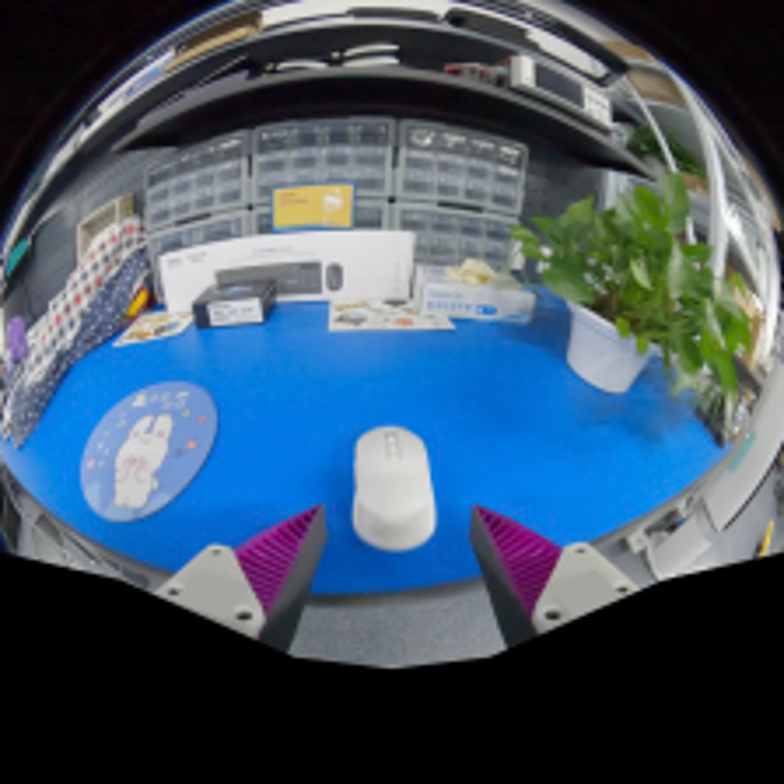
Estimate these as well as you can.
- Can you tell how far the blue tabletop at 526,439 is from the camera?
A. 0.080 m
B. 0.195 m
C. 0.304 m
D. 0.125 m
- C. 0.304 m
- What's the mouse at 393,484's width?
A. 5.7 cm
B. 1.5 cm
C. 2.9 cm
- A. 5.7 cm
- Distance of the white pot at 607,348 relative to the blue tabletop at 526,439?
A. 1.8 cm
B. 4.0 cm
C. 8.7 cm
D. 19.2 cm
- D. 19.2 cm
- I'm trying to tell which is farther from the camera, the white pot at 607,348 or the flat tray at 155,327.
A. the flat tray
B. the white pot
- A. the flat tray
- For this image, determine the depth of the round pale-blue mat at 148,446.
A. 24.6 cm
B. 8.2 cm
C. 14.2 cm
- A. 24.6 cm
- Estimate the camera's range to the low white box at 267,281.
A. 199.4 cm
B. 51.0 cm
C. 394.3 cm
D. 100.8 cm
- B. 51.0 cm
